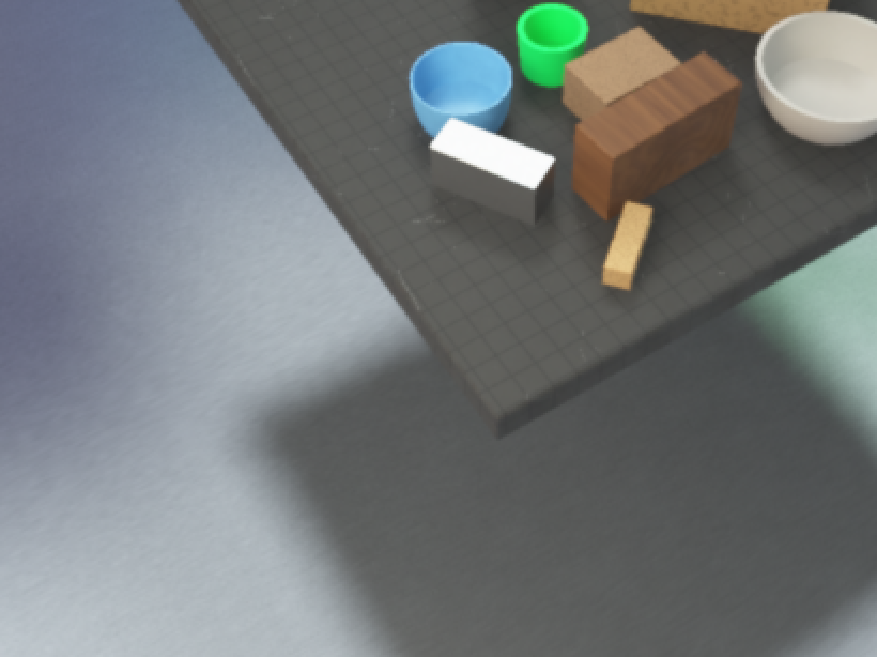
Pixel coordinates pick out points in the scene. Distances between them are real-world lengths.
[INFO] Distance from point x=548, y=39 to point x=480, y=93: 7.7 cm
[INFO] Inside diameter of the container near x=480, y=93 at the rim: 7.4 cm
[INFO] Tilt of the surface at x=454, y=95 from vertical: 89°
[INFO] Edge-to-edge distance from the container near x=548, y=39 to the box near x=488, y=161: 9.7 cm
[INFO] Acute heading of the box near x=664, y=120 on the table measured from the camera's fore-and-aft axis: 58°
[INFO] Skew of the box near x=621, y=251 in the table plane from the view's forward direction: 23°
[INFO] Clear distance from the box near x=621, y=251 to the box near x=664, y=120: 0.5 cm
